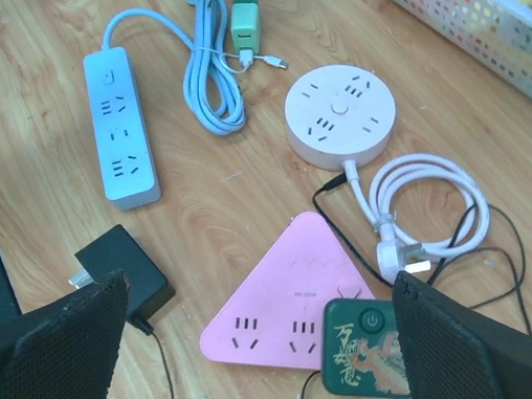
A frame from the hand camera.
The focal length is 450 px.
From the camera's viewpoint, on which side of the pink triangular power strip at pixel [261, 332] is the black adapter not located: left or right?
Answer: right
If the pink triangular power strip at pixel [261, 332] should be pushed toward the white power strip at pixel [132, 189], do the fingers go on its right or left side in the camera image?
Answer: right
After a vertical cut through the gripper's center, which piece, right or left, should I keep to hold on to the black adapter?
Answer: left
